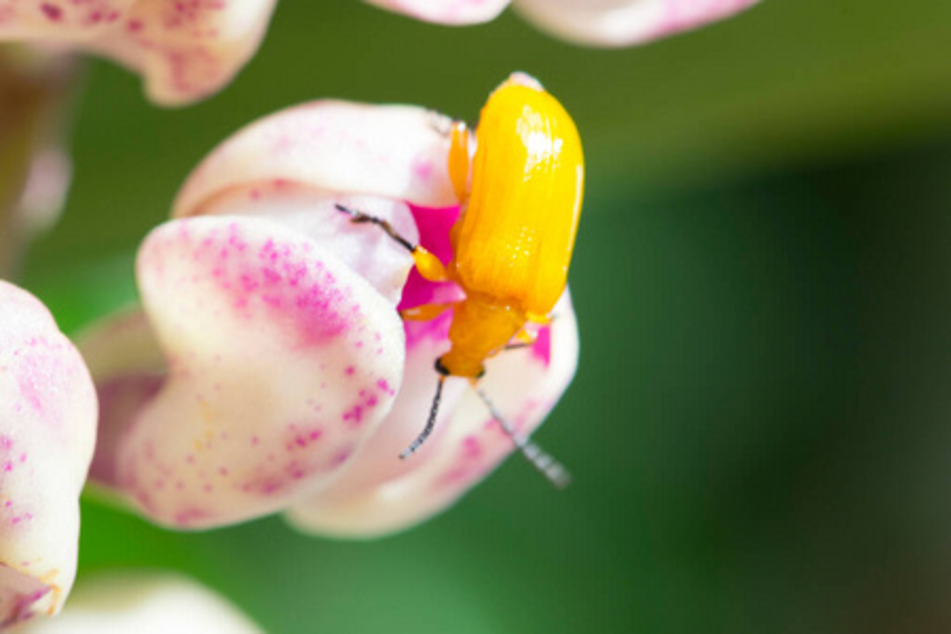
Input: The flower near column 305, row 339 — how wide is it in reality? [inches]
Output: 0.5 inches
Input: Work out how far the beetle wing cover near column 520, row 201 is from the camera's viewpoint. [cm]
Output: 7.9 centimeters
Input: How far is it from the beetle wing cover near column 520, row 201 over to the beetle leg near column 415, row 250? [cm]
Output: 0.3 centimeters
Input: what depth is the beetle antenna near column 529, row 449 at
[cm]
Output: 9.5 centimeters
